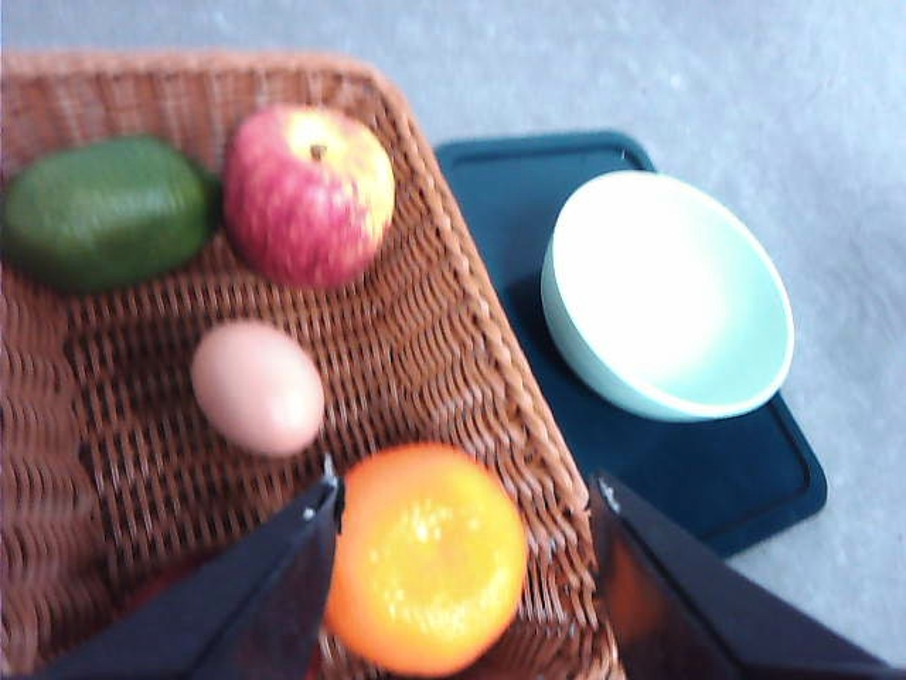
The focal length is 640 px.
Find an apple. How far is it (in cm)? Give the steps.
Position in the image: (309, 193)
Edge pixels: (308, 106), (308, 288)
Apparent span = 288 - 106 = 182 px
Actual span: about 7.7 cm
Distance from the camera = focal length * actual span / apparent span = 640 * 7.7 / 182 = 27.1 cm
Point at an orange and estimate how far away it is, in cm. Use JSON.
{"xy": [426, 560], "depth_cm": 21.3}
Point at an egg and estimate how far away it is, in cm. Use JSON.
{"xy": [256, 387], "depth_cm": 23.9}
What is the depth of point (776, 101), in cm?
55.1
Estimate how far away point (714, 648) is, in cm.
7.5
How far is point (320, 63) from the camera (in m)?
0.302
